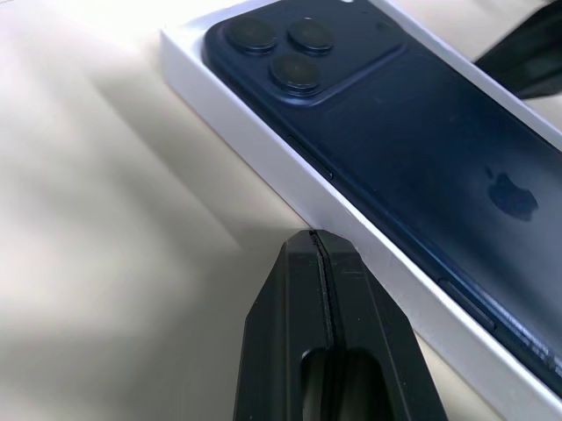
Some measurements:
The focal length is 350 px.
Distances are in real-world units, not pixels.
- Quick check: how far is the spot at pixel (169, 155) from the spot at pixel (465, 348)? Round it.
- 10 cm
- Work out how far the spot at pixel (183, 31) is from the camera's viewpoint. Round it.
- 11 cm
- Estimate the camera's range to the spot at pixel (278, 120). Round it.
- 9 cm
